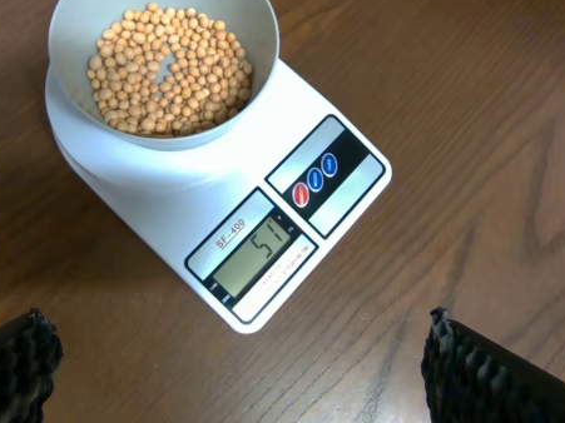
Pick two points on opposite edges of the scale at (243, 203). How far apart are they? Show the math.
Actual span ~ 13.6 cm
Edge pixels: (112, 208), (277, 44)
Span in the image = sqrt((277 - 112)**2 + (208 - 44)**2) = 233 px
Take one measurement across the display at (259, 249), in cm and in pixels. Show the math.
Actual span ~ 5.1 cm
Edge pixels: (223, 286), (281, 227)
Span in the image = sqrt((281 - 223)**2 + (286 - 227)**2) = 83 px
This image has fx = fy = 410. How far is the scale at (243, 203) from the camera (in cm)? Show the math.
Depth = focal length * actual span / span in the image = 410 * 13.6 / 233 = 23.9 cm
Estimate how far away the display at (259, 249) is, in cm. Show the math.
Depth = focal length * actual span / span in the image = 410 * 5.1 / 83 = 25.2 cm
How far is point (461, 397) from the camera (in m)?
0.09
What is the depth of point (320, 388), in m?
0.25
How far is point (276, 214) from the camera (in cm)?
25.9
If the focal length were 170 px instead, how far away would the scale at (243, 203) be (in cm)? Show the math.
Depth = focal length * actual span / span in the image = 170 * 13.6 / 233 = 9.9 cm
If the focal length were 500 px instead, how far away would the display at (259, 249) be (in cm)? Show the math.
Depth = focal length * actual span / span in the image = 500 * 5.1 / 83 = 30.7 cm
